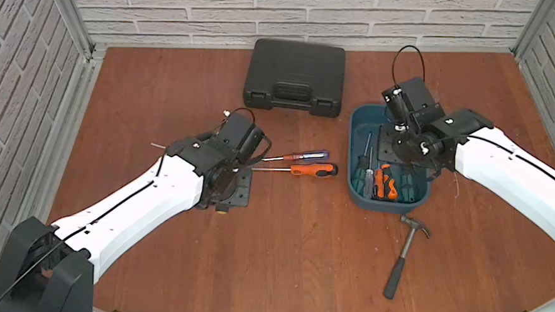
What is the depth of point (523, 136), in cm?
106.3
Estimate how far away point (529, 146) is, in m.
1.045
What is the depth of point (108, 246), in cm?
46.1
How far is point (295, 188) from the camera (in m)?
0.976
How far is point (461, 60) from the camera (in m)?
1.227
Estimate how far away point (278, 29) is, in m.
1.226
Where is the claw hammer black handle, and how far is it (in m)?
(391, 287), 0.844 m
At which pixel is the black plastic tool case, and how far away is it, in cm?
(271, 62), 116.4 cm
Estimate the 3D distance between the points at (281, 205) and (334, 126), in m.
0.234
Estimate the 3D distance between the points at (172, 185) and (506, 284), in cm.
68.2
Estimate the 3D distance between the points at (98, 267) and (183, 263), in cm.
44.1
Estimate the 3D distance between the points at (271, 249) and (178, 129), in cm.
35.8
